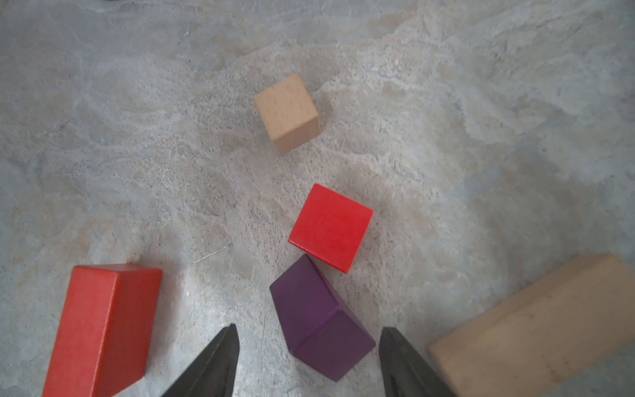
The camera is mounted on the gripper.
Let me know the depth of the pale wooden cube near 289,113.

Approximately 125 mm.

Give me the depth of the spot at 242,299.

The camera is 131 mm from the spot at 242,299.

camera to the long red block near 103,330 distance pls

That's 109 mm.

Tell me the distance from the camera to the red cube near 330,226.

103 mm.

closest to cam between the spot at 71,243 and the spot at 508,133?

Looks like the spot at 508,133.

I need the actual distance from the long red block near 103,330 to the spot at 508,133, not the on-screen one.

Straight line: 236 mm.

